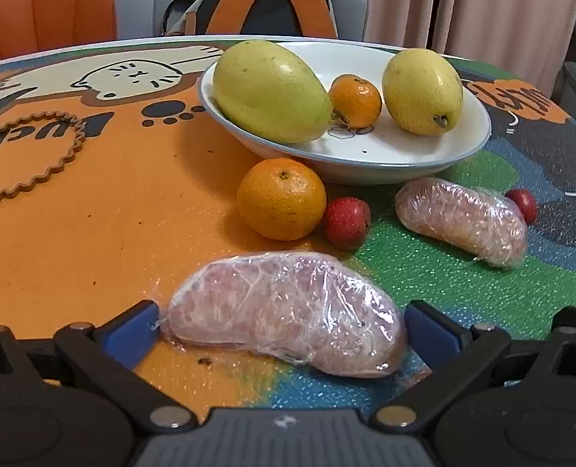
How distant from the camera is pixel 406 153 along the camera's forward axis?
25.6 centimetres

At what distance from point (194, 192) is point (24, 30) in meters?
0.989

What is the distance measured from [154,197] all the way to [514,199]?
0.709 feet

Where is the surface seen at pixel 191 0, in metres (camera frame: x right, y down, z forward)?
(-0.204, -0.491, 0.691)

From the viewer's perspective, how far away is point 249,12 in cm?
65.6

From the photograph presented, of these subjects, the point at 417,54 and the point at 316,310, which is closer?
the point at 316,310

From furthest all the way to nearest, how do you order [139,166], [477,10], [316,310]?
[477,10]
[139,166]
[316,310]

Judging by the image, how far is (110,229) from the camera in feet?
0.641

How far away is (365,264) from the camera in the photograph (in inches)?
7.47

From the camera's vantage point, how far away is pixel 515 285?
182 mm

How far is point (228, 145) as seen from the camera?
26.1 centimetres

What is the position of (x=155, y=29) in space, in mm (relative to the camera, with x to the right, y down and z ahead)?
(-294, -449, 731)

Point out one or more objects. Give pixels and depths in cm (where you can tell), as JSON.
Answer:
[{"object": "wooden toothed ring", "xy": [29, 157]}, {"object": "white bowl", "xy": [443, 163], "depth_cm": 18.9}, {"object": "backpack", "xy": [272, 2], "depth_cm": 66.4}, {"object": "orange chair", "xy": [34, 8], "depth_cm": 74.0}, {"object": "red fruit", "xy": [346, 222], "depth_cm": 18.2}, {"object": "mandarin", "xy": [355, 101], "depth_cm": 25.2}]

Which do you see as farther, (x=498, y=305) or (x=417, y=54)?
(x=417, y=54)

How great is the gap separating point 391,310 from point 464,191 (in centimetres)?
9.9

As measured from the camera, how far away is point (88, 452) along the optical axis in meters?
0.048

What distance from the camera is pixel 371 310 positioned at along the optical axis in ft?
0.452

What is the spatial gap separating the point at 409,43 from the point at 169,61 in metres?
1.399
